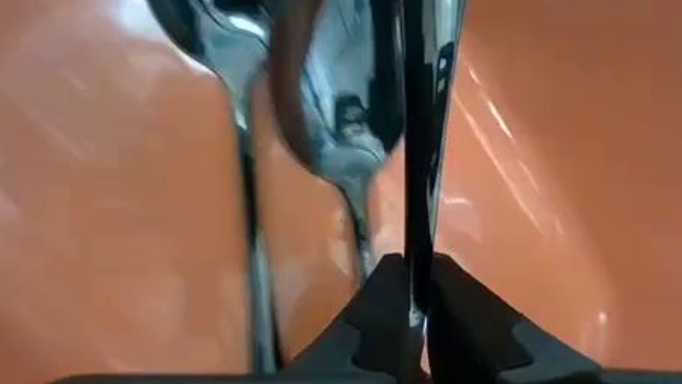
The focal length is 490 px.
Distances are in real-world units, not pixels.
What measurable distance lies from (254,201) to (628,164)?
107mm

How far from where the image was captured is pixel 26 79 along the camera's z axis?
5.00 inches

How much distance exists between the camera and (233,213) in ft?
0.48

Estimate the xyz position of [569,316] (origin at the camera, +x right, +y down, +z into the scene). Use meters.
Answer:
(0.088, 0.048, 0.182)

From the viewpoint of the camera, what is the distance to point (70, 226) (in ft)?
0.45

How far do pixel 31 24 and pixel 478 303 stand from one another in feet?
0.41

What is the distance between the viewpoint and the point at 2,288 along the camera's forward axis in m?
0.13

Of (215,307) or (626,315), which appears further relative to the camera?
(626,315)

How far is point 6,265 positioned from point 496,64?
0.15 m

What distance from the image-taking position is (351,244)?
6.24 inches

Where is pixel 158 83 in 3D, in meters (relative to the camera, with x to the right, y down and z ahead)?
(-0.050, -0.029, 0.136)

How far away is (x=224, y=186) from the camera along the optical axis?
145 millimetres

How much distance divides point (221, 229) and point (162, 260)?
0.02 m

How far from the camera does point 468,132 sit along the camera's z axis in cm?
16.0

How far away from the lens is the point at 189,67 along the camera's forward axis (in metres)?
0.14

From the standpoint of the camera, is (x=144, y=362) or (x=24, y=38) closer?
(x=24, y=38)

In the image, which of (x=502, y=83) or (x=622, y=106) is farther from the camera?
(x=502, y=83)

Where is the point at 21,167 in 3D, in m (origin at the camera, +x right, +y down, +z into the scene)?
(-0.082, -0.006, 0.130)

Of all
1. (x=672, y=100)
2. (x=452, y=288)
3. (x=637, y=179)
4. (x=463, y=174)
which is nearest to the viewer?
(x=452, y=288)

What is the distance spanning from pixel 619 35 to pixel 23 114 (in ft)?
0.48

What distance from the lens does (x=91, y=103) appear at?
13.2cm

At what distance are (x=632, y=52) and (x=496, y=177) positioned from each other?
65mm

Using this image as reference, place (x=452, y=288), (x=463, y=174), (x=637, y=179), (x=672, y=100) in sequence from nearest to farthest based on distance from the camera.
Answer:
(x=452, y=288) → (x=672, y=100) → (x=637, y=179) → (x=463, y=174)
